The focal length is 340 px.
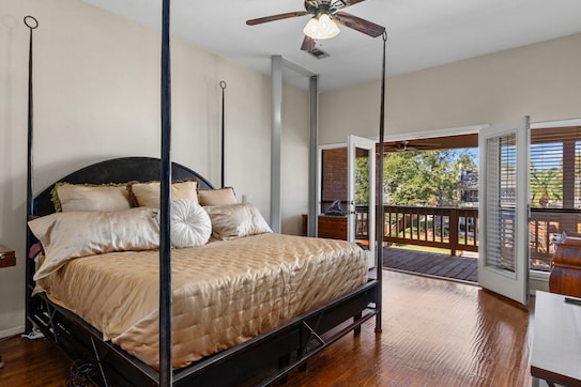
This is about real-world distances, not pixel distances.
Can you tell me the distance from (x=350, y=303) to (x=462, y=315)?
139cm

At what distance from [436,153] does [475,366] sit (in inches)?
272

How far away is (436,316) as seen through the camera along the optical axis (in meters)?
3.18

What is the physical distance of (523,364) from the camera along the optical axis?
2.32m

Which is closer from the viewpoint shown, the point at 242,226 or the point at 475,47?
the point at 242,226

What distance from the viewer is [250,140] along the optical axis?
15.6 ft

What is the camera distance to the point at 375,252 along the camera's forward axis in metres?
5.28

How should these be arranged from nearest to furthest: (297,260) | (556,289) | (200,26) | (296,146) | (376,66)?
(297,260) → (556,289) → (200,26) → (376,66) → (296,146)

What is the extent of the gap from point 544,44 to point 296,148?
3.37 metres

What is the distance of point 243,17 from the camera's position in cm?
336

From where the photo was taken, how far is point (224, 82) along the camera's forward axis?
14.3ft

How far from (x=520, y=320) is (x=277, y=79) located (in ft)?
12.0

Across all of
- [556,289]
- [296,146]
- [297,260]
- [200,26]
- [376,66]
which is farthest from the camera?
[296,146]

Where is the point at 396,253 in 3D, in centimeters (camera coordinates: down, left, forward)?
(114, -199, 644)

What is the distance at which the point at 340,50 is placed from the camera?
417 cm

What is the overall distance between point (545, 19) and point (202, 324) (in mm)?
4160

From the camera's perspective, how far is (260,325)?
1802 mm

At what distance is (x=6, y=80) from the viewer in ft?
8.47

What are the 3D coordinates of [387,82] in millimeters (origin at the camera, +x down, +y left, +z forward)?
(-1639, -1435, 5058)

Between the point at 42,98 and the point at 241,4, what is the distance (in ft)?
6.27

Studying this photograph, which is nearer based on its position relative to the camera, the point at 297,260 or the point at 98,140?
the point at 297,260

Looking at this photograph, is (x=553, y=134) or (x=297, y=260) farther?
(x=553, y=134)

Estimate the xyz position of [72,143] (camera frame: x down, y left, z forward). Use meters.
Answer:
(-0.44, 1.94, 2.94)
